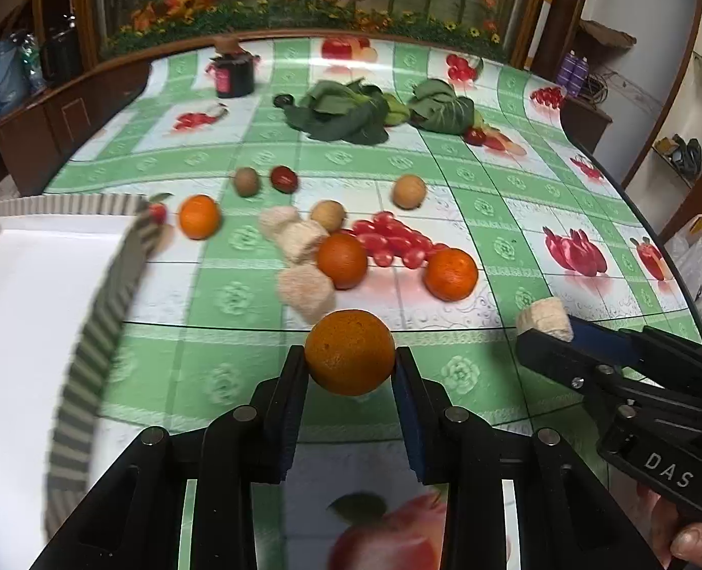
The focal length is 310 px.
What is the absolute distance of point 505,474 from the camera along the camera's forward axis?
0.064 meters

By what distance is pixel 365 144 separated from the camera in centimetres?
29.5

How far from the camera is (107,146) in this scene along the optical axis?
27.0cm

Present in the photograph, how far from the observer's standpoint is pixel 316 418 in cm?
14.1

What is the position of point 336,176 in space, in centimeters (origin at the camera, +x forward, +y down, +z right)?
(25.5, -9.2, -1.2)

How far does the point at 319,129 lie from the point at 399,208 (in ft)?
0.434

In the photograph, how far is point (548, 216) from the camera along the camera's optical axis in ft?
0.887

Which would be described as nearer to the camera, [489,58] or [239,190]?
[239,190]

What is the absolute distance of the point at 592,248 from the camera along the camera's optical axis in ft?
0.836

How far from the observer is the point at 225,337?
0.525 feet

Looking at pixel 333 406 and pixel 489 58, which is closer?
pixel 333 406

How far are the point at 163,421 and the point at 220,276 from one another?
9.5 cm

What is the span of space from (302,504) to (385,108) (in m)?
0.352

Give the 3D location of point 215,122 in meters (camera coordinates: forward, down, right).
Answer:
(0.306, -0.190, -0.158)

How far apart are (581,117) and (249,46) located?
1496 mm

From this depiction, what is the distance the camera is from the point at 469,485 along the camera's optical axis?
0.054m

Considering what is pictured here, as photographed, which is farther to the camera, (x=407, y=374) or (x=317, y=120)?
(x=317, y=120)

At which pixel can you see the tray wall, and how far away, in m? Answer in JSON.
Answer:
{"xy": [99, 336], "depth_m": 0.125}
